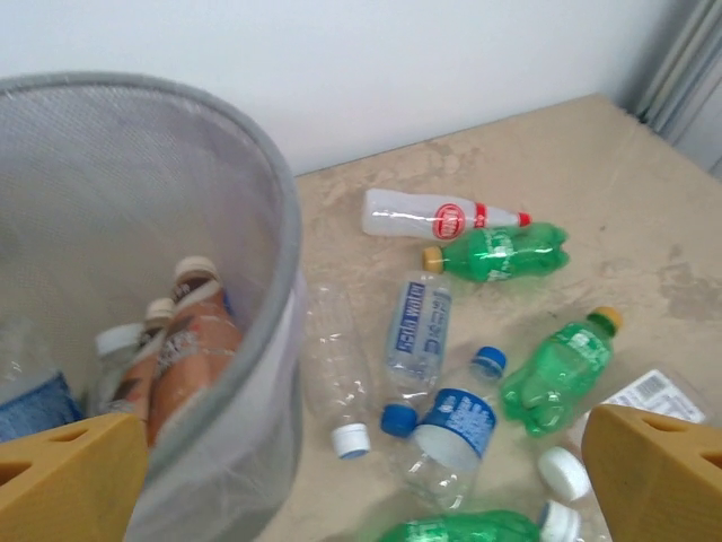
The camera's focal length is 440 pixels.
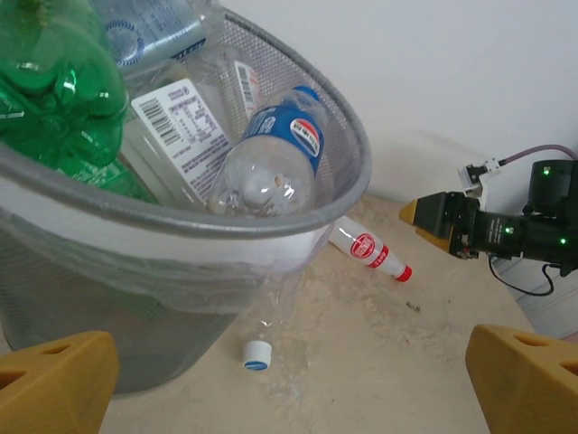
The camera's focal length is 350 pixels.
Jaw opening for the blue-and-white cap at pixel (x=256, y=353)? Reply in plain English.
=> It's about 1.2 inches across.
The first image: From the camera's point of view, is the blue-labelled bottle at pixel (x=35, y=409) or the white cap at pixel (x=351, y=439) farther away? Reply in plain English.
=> Probably the white cap.
